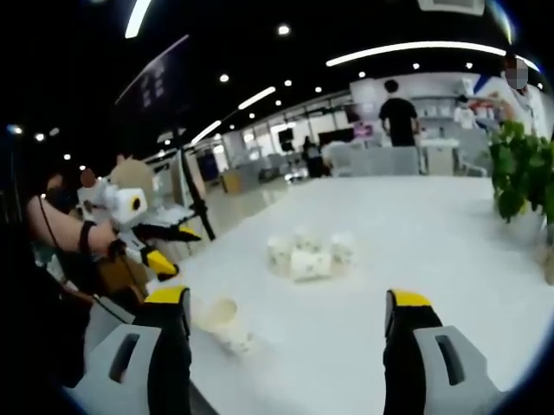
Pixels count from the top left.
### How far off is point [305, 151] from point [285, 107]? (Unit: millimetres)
About 1664 mm apart.

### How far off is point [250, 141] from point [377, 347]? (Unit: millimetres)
About 5855 mm apart.

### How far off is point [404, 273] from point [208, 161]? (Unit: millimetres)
About 5986 mm apart.

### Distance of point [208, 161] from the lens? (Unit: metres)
Around 5.341 m.

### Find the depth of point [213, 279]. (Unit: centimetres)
It's about 46.6 cm away.

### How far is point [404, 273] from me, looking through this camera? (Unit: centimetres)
Somewhere near 30.9 cm.

